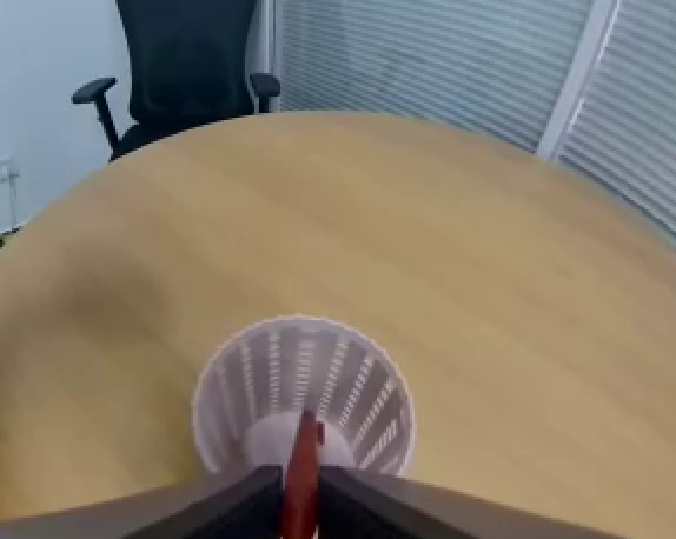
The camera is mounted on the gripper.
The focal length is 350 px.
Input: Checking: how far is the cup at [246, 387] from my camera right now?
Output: The depth is 165mm.
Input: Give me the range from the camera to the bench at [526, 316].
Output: 324mm.
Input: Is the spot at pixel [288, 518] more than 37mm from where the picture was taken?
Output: yep
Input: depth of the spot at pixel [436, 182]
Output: Close to 494mm.
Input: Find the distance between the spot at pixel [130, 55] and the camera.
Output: Roughly 1086mm from the viewpoint.
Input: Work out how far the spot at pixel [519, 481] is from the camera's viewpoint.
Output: 208mm.
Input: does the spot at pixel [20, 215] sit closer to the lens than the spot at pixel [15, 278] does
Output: nope
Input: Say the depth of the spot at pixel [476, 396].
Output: Approximately 253mm.
